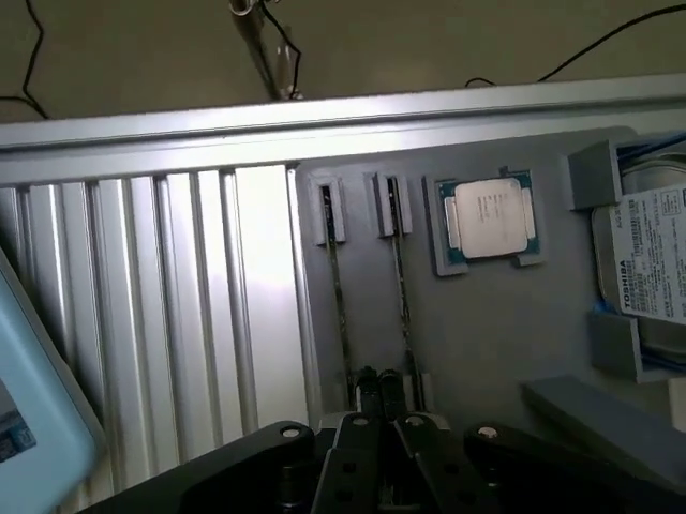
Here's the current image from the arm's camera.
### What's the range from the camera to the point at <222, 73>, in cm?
Roughly 107.9 centimeters from the viewpoint.

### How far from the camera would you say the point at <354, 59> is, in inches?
Roughly 43.0 inches.

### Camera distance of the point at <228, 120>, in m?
0.245 meters, roughly.

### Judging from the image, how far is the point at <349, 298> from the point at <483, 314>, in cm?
I get 7.9 centimeters.

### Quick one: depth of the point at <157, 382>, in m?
Maybe 0.247 meters.

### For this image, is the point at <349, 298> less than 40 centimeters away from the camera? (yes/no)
yes

